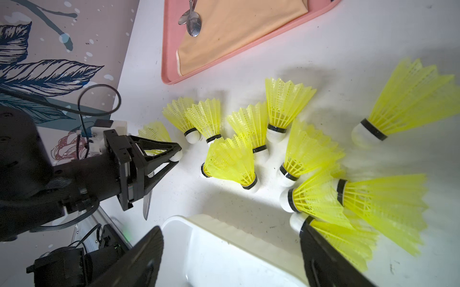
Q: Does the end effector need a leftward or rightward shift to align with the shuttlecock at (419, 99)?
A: Pretty sure it's right.
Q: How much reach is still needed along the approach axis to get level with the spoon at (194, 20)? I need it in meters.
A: 0.346 meters.
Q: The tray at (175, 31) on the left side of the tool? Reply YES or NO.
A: YES
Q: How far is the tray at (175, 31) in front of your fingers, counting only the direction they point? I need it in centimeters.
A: 39.8 centimeters along the approach axis.
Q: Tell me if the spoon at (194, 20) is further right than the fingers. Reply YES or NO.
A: NO
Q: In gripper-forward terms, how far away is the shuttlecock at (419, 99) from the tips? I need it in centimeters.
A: Close to 8.5 centimeters.
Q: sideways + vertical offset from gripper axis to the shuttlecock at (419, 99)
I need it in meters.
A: It's 0.170 meters right and 0.056 meters up in the gripper's frame.
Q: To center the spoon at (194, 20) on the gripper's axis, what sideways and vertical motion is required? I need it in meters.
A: The sideways and vertical offset from the gripper's axis to the spoon at (194, 20) is 0.077 meters left and 0.151 meters up.
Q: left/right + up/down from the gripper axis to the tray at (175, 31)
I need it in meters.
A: The sideways and vertical offset from the gripper's axis to the tray at (175, 31) is 0.135 meters left and 0.139 meters up.
